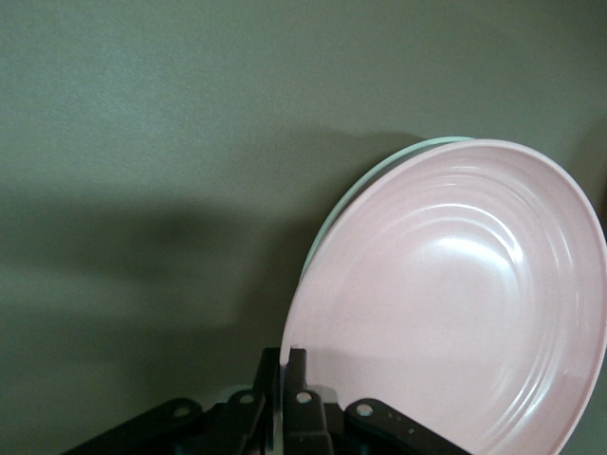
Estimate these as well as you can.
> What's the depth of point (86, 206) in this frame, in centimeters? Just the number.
15.8
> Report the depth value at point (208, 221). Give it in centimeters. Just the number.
18.0
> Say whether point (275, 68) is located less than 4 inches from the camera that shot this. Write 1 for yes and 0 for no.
0
